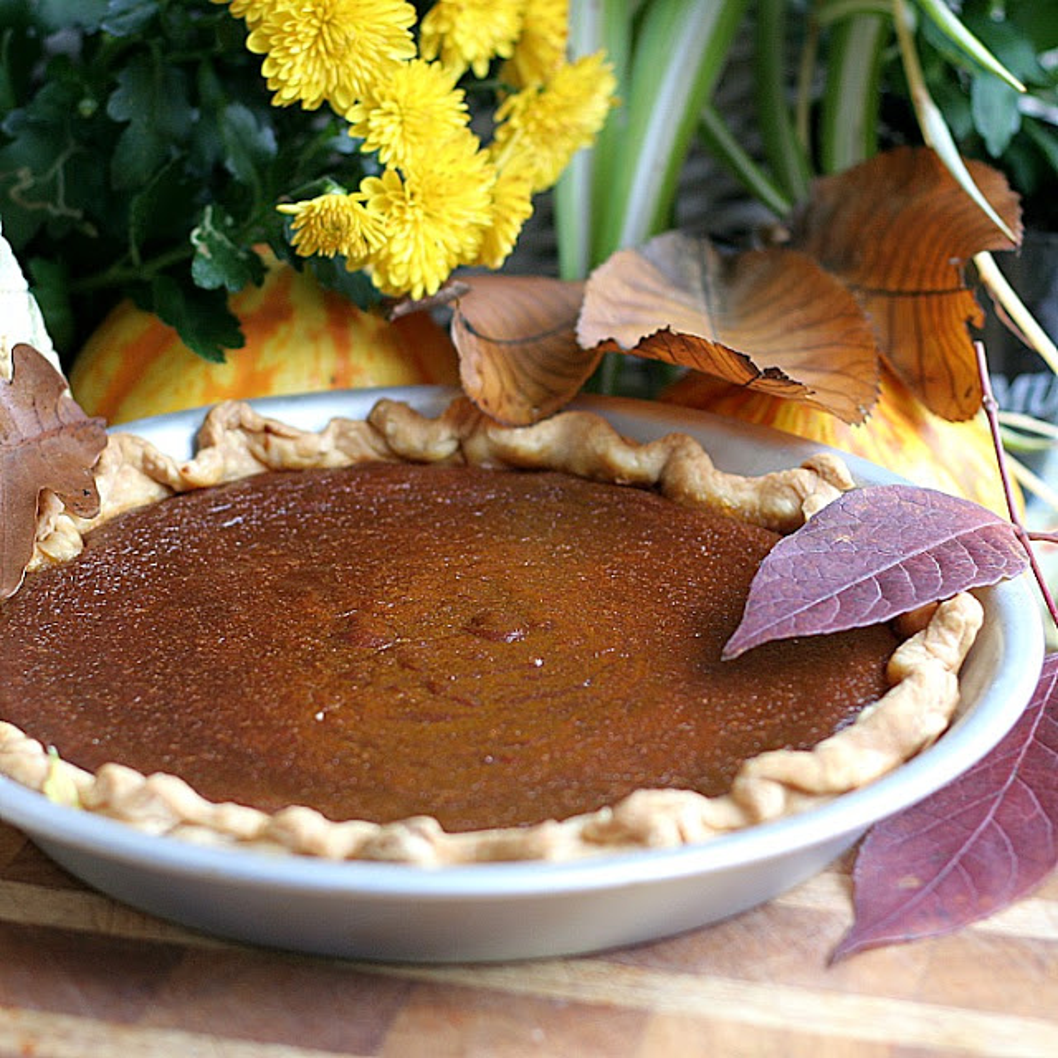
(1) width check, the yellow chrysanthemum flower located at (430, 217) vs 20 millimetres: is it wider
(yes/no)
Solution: yes
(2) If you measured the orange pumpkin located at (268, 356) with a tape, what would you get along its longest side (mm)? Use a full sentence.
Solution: The actual length of the orange pumpkin located at (268, 356) is close to 111 millimetres.
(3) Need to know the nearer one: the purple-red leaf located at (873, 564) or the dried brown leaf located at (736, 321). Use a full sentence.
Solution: Comparing the purple-red leaf located at (873, 564) and the dried brown leaf located at (736, 321), the smaller distance from the camera belongs to the purple-red leaf.
